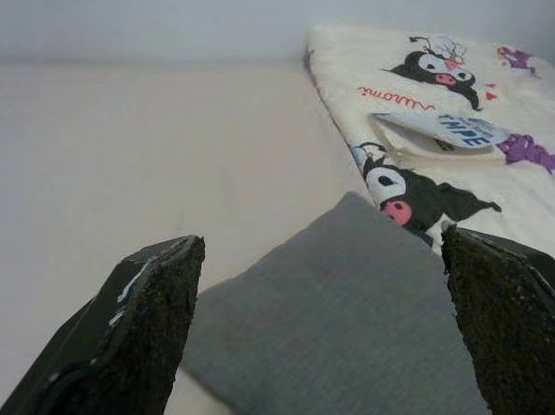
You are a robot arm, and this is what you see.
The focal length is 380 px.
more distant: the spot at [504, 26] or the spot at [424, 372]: the spot at [504, 26]
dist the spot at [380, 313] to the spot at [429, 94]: 57.4 centimetres
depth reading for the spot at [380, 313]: 28.6 centimetres
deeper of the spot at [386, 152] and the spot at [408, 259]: the spot at [386, 152]
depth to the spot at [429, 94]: 72.6 centimetres
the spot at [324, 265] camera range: 32.7 centimetres
